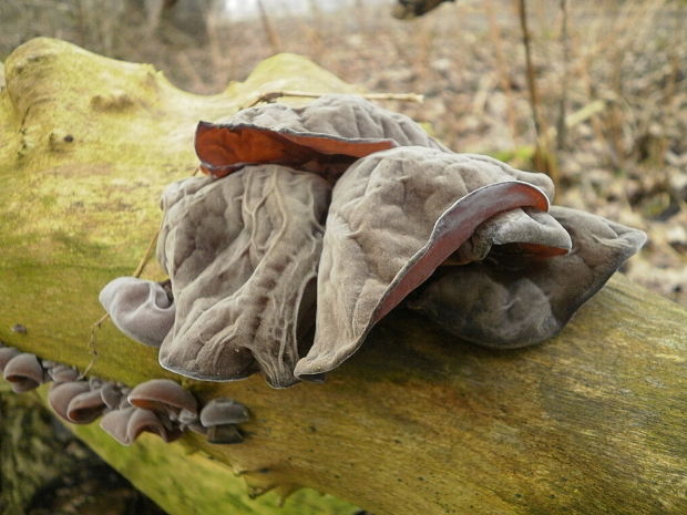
<question>What's the camera depth reading for the spot at pixel (490, 214) in inches? Just the number.</question>
<answer>6.7</answer>
<question>Tell me how much more distant the dry twig at pixel (308, 94) is than the spot at pixel (403, 329). Give it in inches. Just the number.</question>
<answer>2.1</answer>
<question>The small young mushroom at pixel (139, 309) and the spot at pixel (29, 269): which of them is farther from the lens?</question>
<answer>spot at pixel (29, 269)</answer>
<question>How far off is the spot at pixel (29, 269) from the dry twig at pixel (308, 94) in inches? Just the number.</question>
<answer>3.8</answer>
<question>How much distance separates the camera from the spot at pixel (392, 372) in inches? Just the number.</question>
<answer>8.0</answer>
<question>How far off is the small young mushroom at pixel (139, 309) from the spot at pixel (403, 329) in inches? Just the number.</question>
<answer>2.5</answer>
<question>Distance of the spot at pixel (392, 372) relative to the spot at pixel (490, 214) in inches? Just the number.</question>
<answer>2.1</answer>
